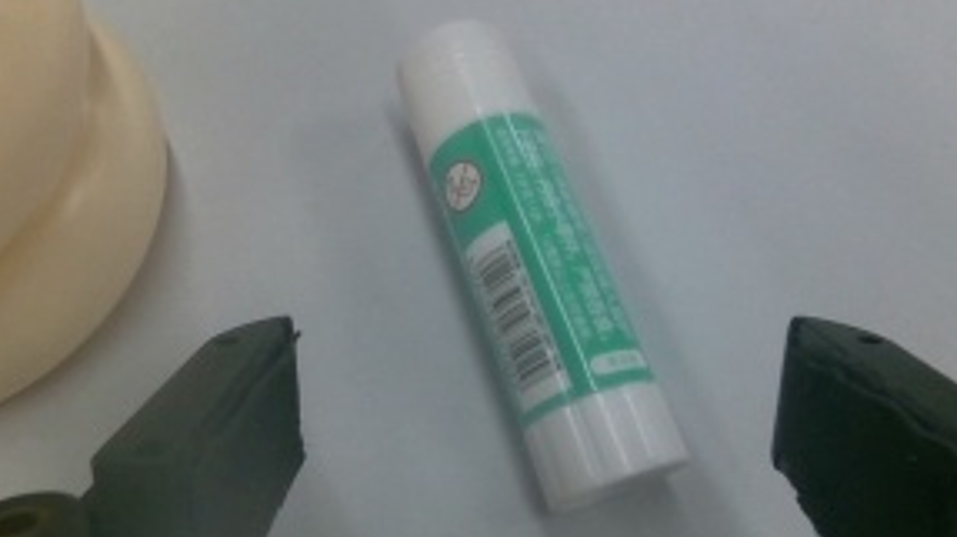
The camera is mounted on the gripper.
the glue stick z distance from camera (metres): 0.119
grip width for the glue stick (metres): 0.024
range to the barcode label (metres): 0.123
